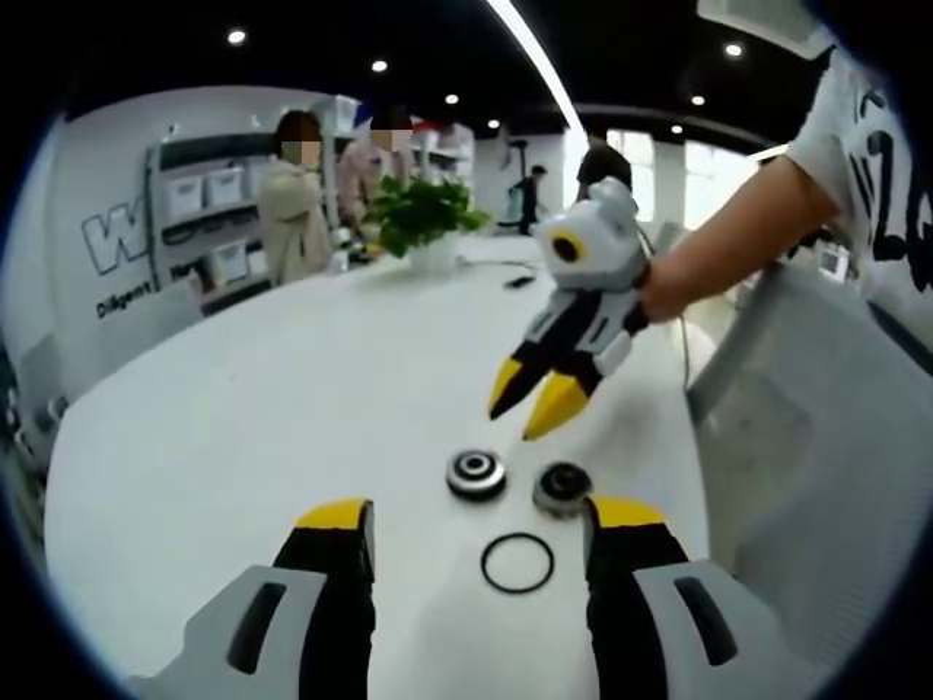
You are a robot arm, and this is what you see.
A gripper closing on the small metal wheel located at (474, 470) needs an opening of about 0.041 meters.
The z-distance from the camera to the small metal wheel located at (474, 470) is 0.207 meters.
